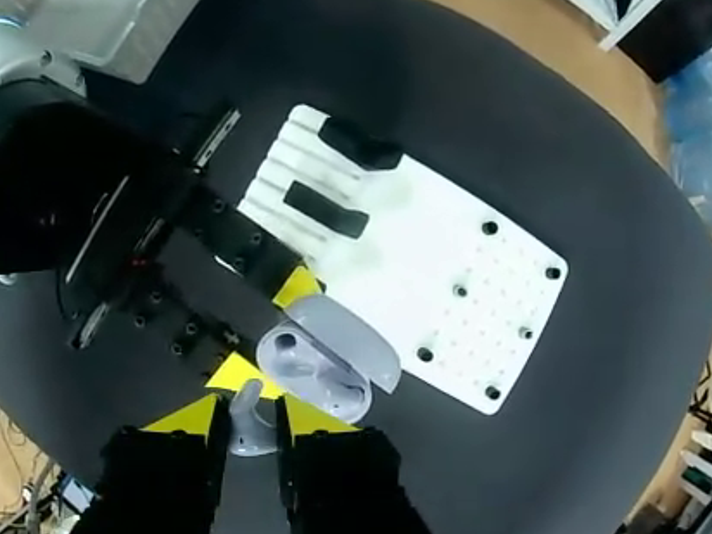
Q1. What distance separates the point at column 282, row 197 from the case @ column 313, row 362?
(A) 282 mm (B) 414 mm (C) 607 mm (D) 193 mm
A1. D

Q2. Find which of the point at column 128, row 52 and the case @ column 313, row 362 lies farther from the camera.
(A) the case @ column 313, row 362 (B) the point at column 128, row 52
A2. B

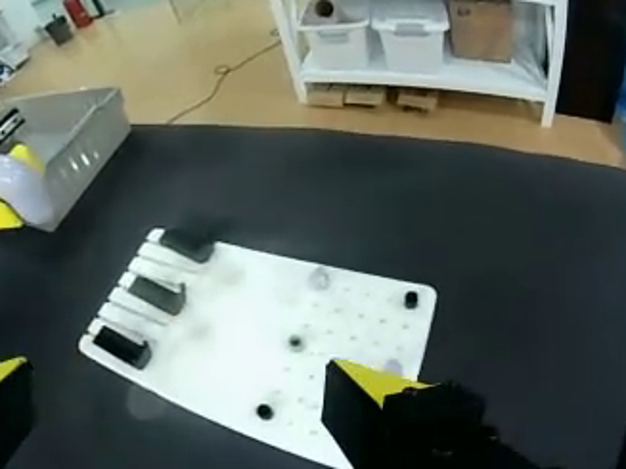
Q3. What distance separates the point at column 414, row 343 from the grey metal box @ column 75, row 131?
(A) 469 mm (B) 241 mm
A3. A

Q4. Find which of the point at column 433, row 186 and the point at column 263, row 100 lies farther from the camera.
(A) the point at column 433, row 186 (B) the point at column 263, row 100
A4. B

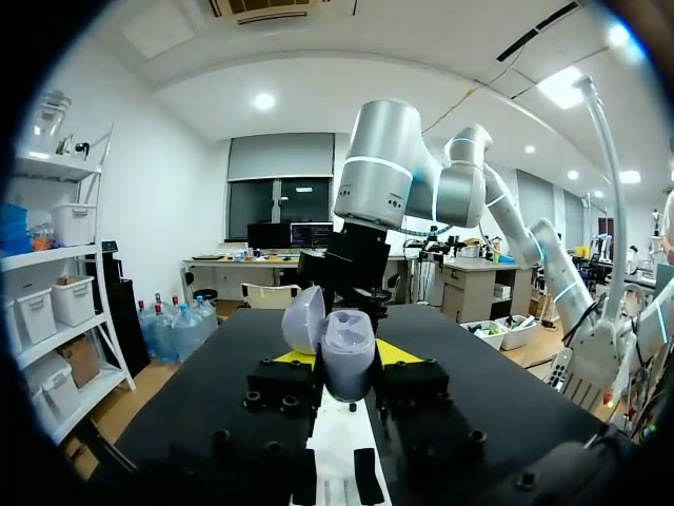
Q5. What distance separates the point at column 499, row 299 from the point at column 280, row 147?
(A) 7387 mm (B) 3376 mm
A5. B

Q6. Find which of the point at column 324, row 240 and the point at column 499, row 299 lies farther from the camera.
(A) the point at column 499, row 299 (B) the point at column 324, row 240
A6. B

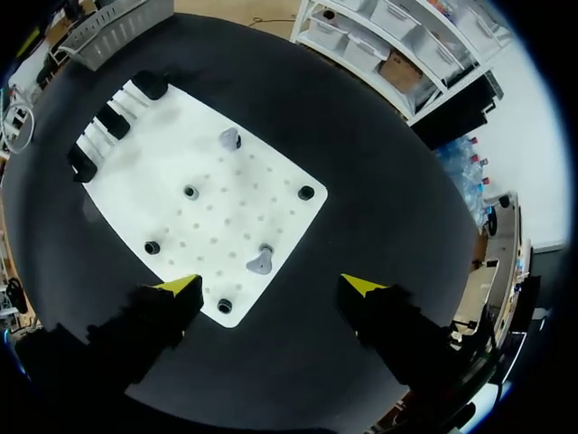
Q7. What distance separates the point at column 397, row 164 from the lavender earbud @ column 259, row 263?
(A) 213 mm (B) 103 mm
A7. A

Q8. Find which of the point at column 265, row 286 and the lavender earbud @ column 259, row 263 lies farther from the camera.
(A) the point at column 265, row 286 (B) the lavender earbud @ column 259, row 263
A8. A

